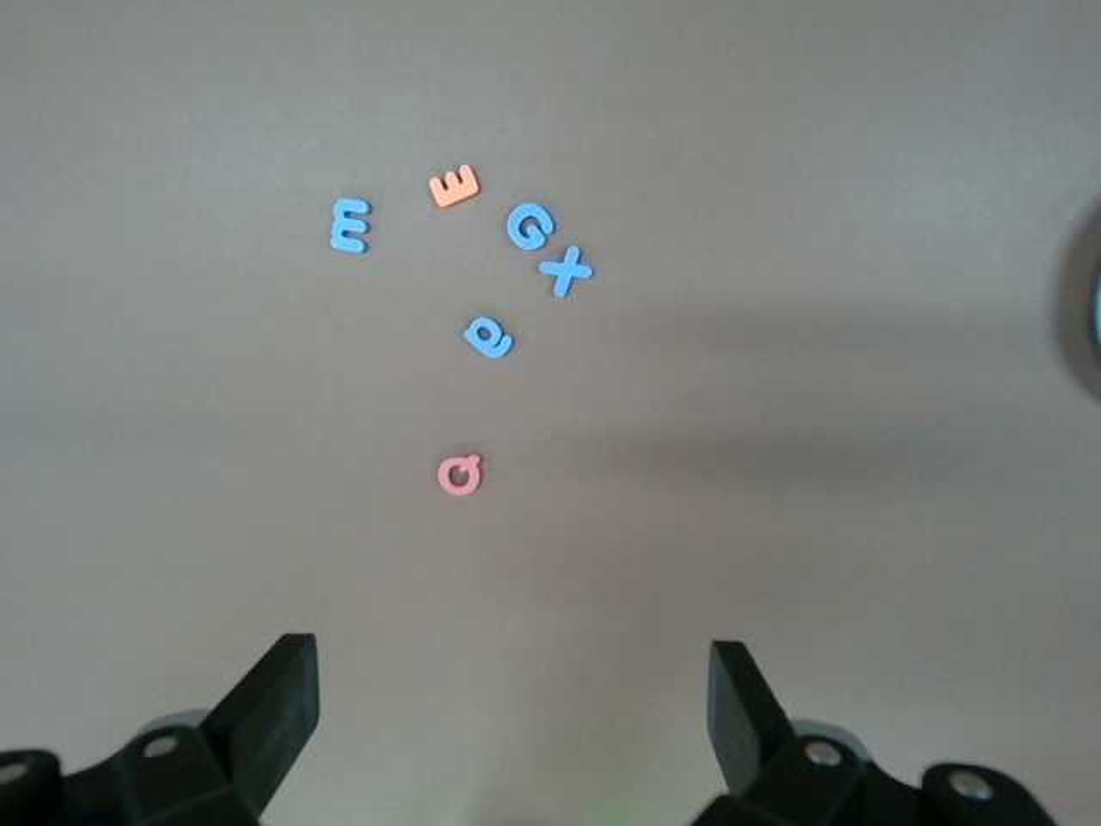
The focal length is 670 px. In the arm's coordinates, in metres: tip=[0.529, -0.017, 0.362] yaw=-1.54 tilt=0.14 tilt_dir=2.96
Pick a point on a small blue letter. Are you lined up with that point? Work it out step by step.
Small blue letter: at (528, 236)
Going straight down, the gripper lands at: (557, 393)
Gap right in the picture ≈ -0.018 m
Gap up in the picture ≈ 0.119 m
Picture right, in the arm's axes = (cos(yaw), sin(yaw)) = (cos(-1.54), sin(-1.54)) = (0.031, -1.000)
Picture up, in the arm's axes = (-sin(yaw), cos(yaw)) = (1.000, 0.031)
Move = gap right · picture right + gap up · picture up = -0.018 · (0.031, -1.000) + 0.119 · (1.000, 0.031) = (0.118, 0.022) m
Target = tip + move = (0.529, -0.017) + (0.118, 0.022) = (0.647, 0.005) m
Distance to move = √(0.118² + 0.022²) = 0.120 m
Lined up (within 0.02 m)? 0.120 ≥ 0.02, so no
